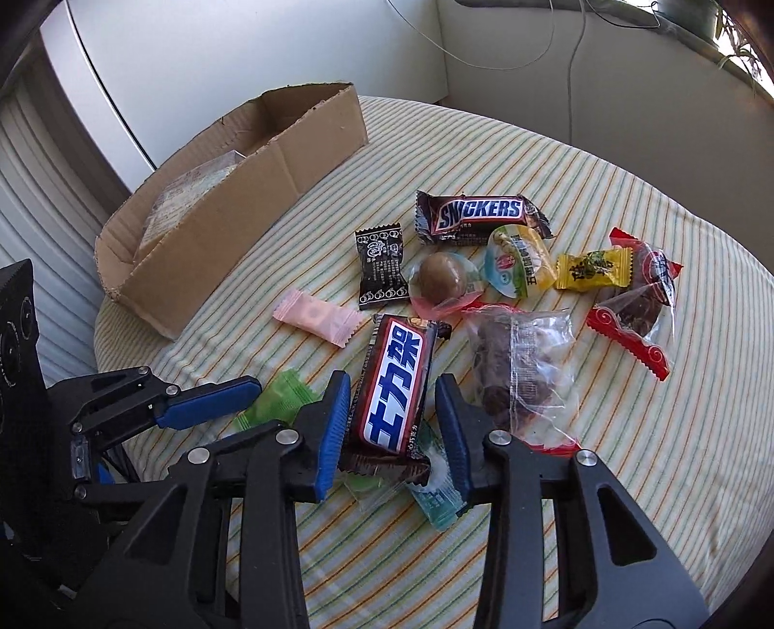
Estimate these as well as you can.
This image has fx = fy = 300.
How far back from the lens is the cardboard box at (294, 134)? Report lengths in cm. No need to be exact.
Roughly 18 centimeters.
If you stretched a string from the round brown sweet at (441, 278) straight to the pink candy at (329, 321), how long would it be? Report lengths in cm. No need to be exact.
Roughly 6 centimeters.
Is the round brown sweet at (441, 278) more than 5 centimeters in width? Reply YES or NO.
NO.
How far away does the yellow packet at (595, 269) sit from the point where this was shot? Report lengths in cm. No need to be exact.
Roughly 13 centimeters.
